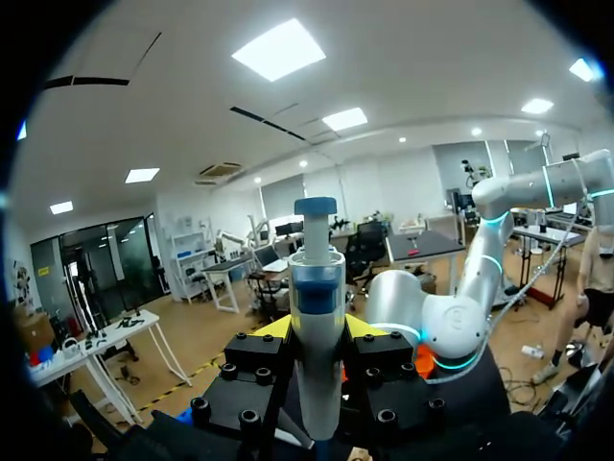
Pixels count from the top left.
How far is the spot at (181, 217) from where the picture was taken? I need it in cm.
403.6cm

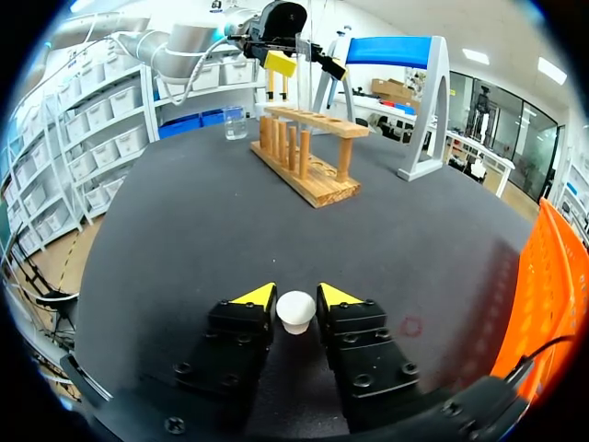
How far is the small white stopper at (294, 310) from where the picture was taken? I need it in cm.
9.0cm

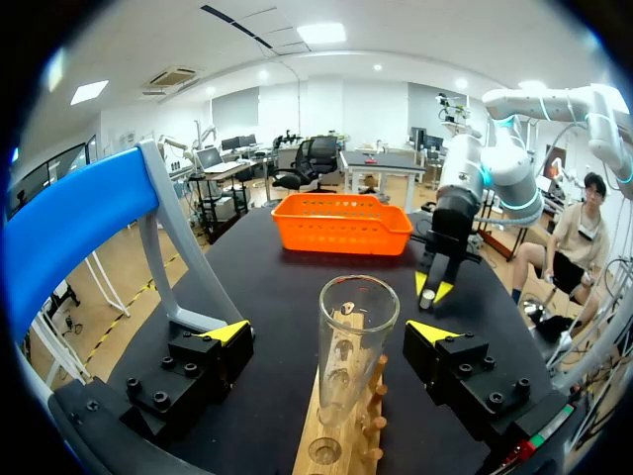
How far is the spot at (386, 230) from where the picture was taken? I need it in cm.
39.6cm

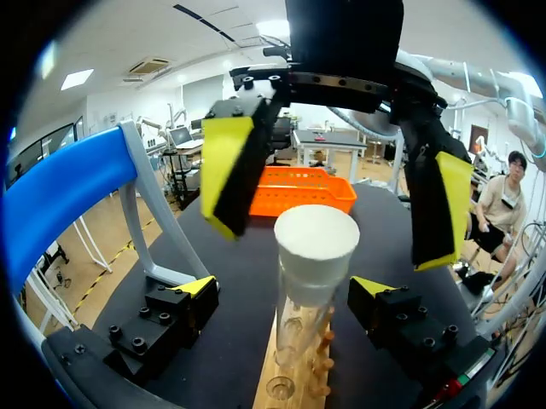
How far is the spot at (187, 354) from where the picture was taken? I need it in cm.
16.1cm

